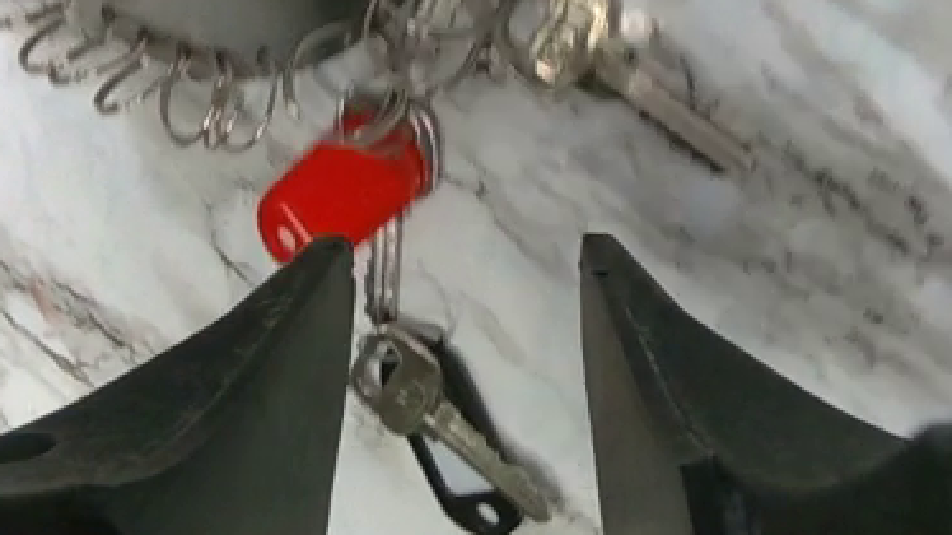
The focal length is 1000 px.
- If you subtract the horizontal image position of the red tag seen at [339, 189] from that of the key seen at [579, 44], measured from the left edge, is the result positive?
- yes
- If the aim is to nudge the red tag seen at [339, 189] so it ends up nearer the key seen at [579, 44], should the gripper contact the red tag seen at [339, 189] on its left or right side from the camera's perspective?
- left
- Measuring distance in pixels from the image's bottom edge, which of the red tag seen at [339, 189] or the key seen at [579, 44] is farther?
- the key
